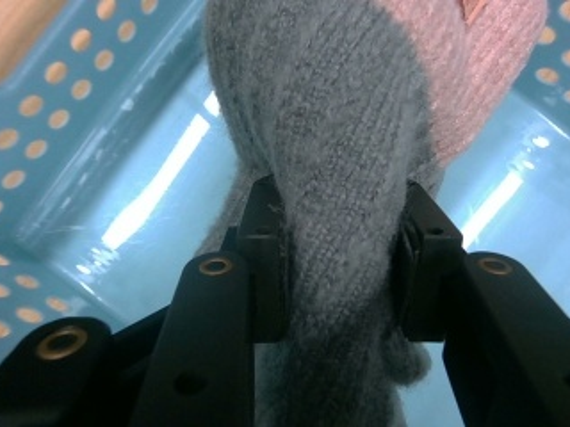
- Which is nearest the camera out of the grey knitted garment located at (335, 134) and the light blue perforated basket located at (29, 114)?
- The grey knitted garment, I think.
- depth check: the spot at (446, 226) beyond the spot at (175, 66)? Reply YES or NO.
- NO
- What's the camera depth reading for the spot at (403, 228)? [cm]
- I'd estimate 8.4 centimeters.
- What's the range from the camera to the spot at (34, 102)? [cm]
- It's 14.8 centimeters away.
